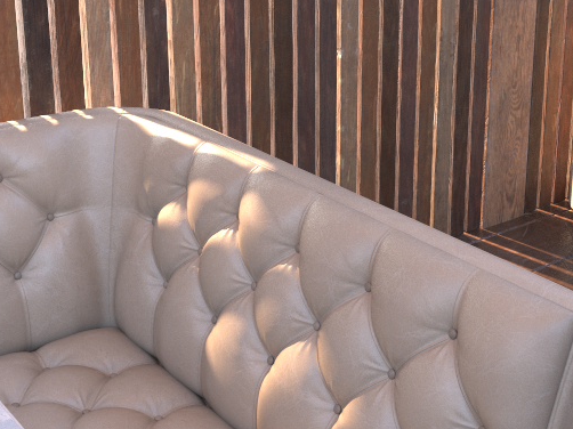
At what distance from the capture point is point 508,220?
4.33 meters

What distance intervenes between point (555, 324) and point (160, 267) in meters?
1.21

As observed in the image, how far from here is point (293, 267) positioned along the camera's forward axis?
225 centimetres

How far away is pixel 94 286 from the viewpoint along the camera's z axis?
2824mm

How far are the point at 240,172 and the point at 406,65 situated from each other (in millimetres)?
1469

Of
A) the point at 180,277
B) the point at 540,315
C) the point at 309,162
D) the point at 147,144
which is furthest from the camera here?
the point at 309,162

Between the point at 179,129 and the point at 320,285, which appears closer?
the point at 320,285

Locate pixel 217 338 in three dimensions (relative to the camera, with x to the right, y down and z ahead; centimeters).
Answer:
(-16, 29, 241)

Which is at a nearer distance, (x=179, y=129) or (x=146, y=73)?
(x=179, y=129)

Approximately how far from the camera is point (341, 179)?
3.70m

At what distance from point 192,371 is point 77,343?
38cm

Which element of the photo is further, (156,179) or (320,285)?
(156,179)

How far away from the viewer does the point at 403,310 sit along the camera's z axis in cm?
195

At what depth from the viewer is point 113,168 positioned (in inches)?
111

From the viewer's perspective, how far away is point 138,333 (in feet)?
9.00

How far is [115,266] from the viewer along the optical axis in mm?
2834

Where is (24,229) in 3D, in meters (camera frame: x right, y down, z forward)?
(-0.70, 0.04, 2.69)

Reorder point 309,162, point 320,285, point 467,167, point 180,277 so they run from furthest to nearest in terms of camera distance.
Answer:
point 467,167
point 309,162
point 180,277
point 320,285

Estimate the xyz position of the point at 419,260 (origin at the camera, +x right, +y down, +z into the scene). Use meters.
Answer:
(0.25, 0.09, 1.96)

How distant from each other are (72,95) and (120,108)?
177mm

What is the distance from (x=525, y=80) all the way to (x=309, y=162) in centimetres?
111

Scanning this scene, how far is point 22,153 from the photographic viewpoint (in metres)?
2.69

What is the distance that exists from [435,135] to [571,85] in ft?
2.60
